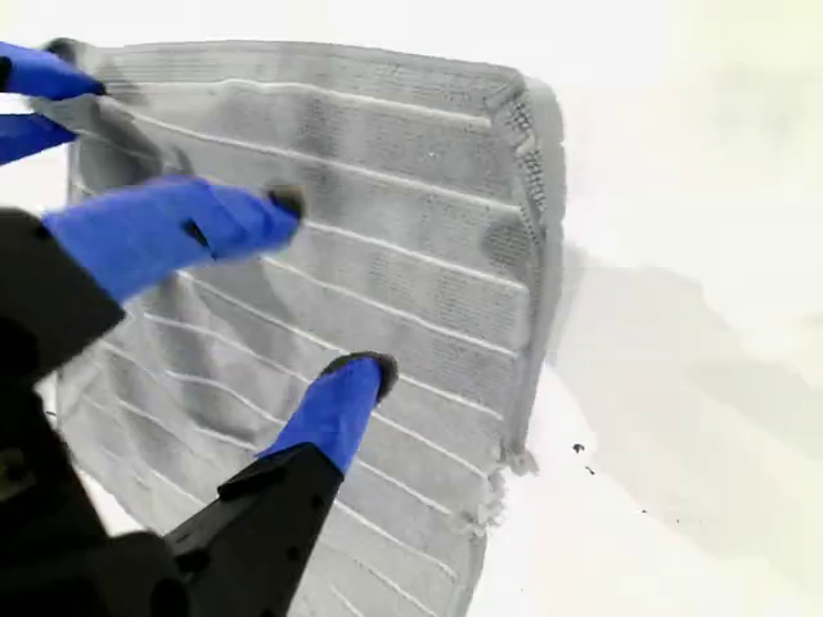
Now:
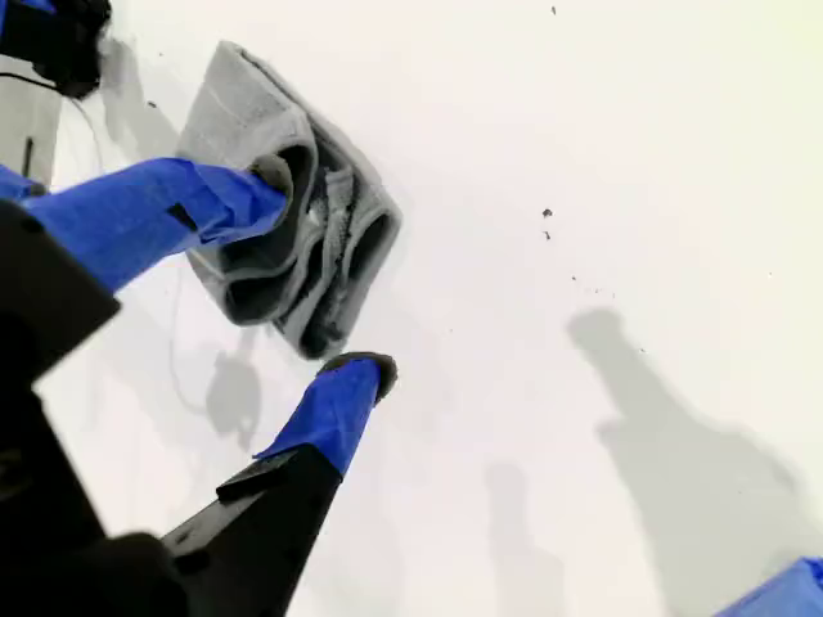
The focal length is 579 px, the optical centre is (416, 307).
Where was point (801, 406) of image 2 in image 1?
out of view
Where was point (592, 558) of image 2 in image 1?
out of view
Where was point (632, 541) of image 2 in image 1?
out of view
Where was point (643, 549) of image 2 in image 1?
out of view
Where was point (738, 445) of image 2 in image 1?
out of view
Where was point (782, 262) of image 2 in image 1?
out of view
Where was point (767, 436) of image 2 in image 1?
out of view
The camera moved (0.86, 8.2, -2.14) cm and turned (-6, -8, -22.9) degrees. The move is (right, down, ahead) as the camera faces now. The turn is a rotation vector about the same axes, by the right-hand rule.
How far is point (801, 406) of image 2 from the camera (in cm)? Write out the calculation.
In image 1: out of view, so can't triangulate
Depth ≈ 16.9 cm
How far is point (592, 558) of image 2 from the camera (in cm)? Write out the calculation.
In image 1: out of view, so can't triangulate
Depth ≈ 21.2 cm
